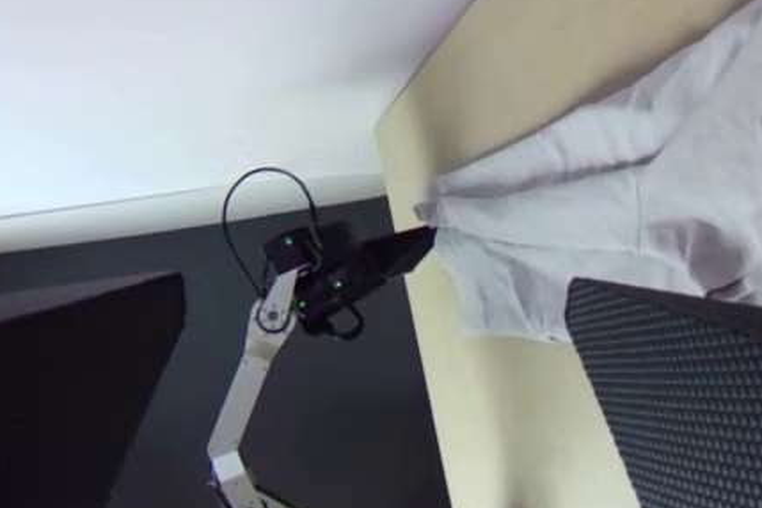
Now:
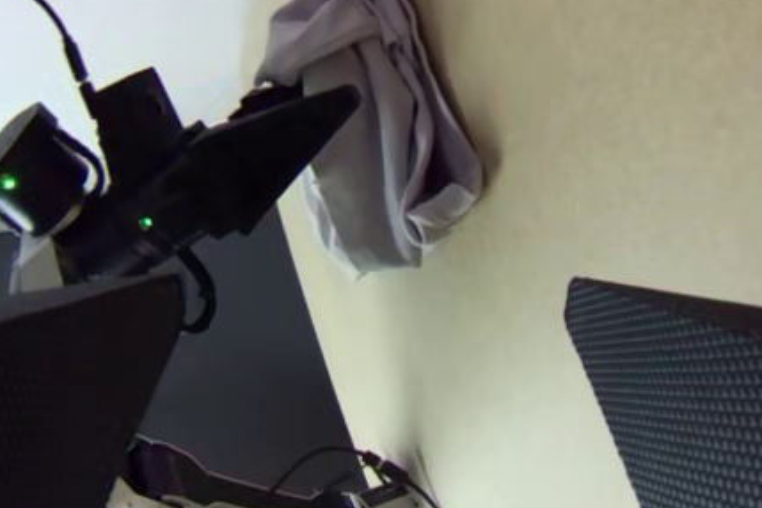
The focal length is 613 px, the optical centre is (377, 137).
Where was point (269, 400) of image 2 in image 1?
[337, 430]
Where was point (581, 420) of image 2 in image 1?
out of view
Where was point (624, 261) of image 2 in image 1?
out of view
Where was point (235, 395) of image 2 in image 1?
[304, 423]
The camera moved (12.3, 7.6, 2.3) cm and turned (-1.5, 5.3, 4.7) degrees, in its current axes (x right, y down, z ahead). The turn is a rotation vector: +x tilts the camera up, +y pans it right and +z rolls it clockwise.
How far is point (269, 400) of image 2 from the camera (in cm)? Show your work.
Same point in image 1: (337, 430)
Lens distortion: too large to triangulate
Depth by eye ~ 176.5 cm
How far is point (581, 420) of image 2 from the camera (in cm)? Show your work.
Same point in image 1: out of view, so can't triangulate
Depth by eye ~ 27.9 cm
